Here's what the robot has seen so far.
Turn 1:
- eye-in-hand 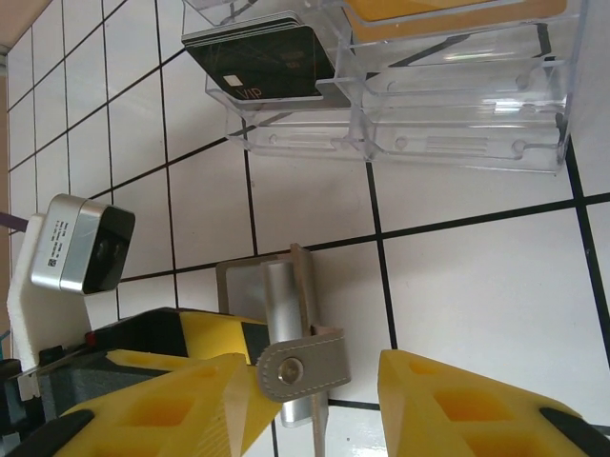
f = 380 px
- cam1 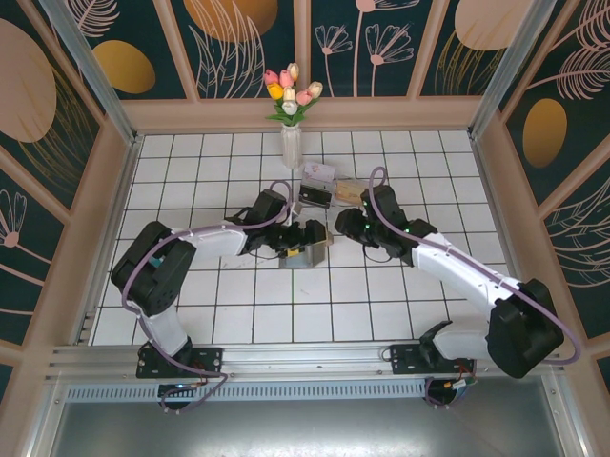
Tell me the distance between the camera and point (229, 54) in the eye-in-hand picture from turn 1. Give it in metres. 0.210
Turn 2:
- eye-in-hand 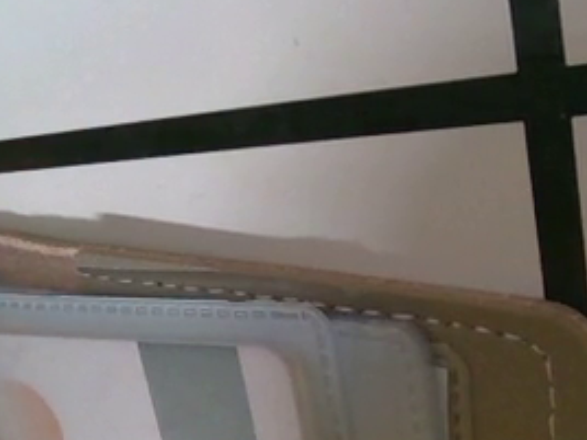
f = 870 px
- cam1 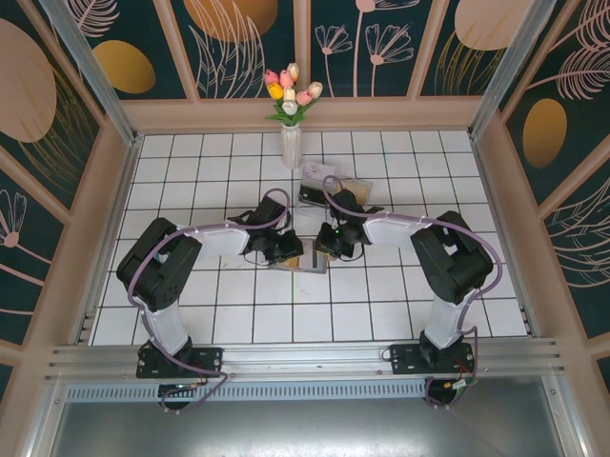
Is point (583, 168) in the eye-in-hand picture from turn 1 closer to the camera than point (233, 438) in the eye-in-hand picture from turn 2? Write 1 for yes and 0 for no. 0
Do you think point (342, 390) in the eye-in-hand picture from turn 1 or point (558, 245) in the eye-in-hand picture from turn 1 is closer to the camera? point (558, 245) in the eye-in-hand picture from turn 1
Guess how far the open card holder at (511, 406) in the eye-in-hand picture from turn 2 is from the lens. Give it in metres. 0.076
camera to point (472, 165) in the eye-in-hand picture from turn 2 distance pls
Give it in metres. 0.074
